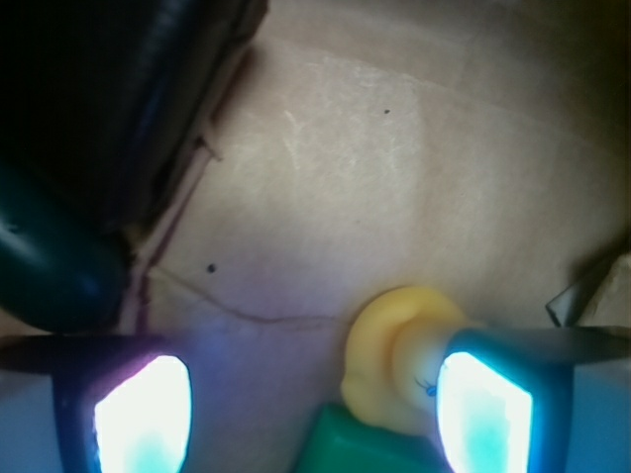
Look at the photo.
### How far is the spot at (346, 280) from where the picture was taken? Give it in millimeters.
The depth of the spot at (346, 280) is 78 millimetres.

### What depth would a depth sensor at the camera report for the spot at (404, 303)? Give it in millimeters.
The camera is separated from the spot at (404, 303) by 73 millimetres.

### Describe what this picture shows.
A close view of a pale brown surface with a yellow toy duck, green objects and a large dark object on it, and two brightly glowing gripper fingers at the bottom.

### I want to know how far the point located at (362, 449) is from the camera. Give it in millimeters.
The point located at (362, 449) has a depth from the camera of 67 millimetres.

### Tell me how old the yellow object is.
Can't tell from the photo.

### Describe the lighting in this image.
Dim, with two bright glowing spots.

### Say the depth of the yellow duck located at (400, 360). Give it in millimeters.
The camera sees the yellow duck located at (400, 360) at a depth of 68 millimetres.

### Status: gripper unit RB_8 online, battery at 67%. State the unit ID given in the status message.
The unit ID is RB_8.

